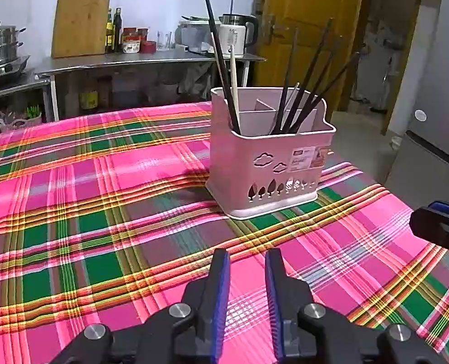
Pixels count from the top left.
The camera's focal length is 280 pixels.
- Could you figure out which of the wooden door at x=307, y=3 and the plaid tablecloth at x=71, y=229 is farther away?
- The wooden door, I'd say.
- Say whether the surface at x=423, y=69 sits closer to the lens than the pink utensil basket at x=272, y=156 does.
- No.
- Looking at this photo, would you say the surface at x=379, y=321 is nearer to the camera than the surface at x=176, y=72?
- Yes.
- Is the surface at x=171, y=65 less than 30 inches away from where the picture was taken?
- No.
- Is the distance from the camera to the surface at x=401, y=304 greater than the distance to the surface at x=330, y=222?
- No.
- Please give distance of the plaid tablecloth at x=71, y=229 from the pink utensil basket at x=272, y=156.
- Somewhere around 10.2 inches.
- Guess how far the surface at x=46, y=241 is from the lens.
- Roughly 11.0 inches from the viewpoint.
